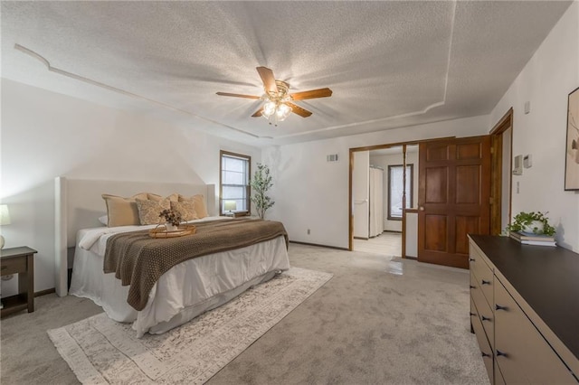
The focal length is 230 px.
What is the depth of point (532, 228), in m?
1.73
